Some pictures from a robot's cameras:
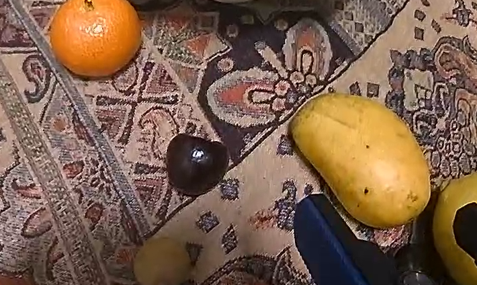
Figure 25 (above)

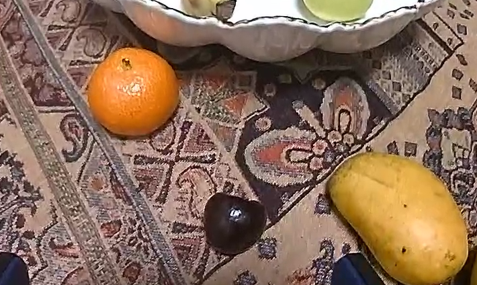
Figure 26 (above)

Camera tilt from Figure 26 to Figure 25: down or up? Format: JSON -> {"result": "down"}
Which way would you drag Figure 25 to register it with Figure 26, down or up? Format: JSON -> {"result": "down"}
